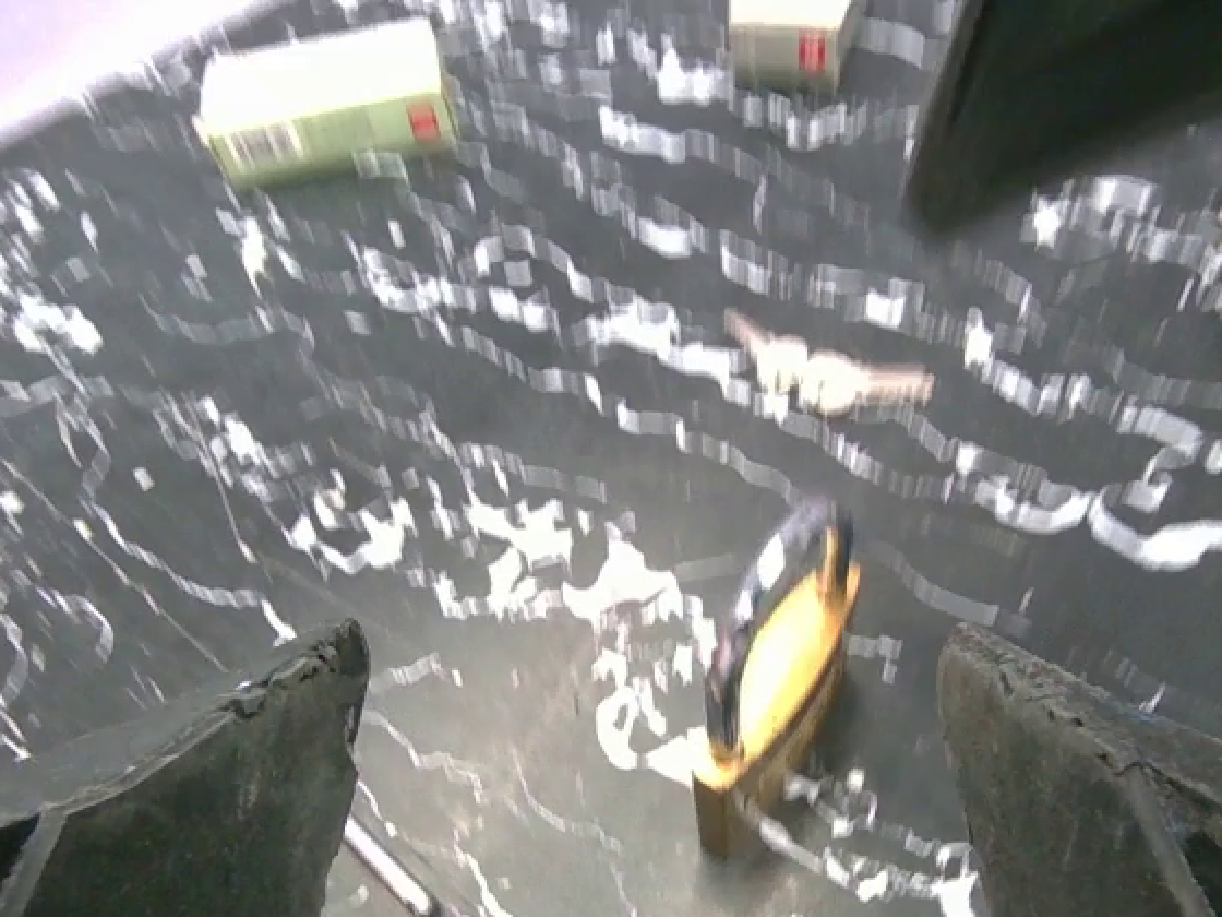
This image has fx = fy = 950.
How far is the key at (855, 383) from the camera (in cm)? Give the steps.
Real span ~ 4.8 cm
Edge pixels: (799, 383), (932, 383)
Apparent span = 932 - 799 = 133 px
Distance from the camera = focal length * real span / apparent span = 950 * 4.8 / 133 = 34.3 cm
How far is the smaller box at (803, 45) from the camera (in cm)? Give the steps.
Real span ~ 6.0 cm
Edge pixels: (729, 45), (852, 45)
Apparent span = 852 - 729 = 123 px
Distance from the camera = focal length * real span / apparent span = 950 * 6.0 / 123 = 46.3 cm
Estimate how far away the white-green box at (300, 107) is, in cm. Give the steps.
Real span ~ 11.7 cm
Edge pixels: (195, 127), (444, 82)
Apparent span = sqrt((444 - 195)**2 + (127 - 82)**2) = 253 px
Distance from the camera = focal length * real span / apparent span = 950 * 11.7 / 253 = 43.9 cm
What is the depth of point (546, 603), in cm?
29.8
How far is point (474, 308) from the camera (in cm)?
38.7
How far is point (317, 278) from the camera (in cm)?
40.9
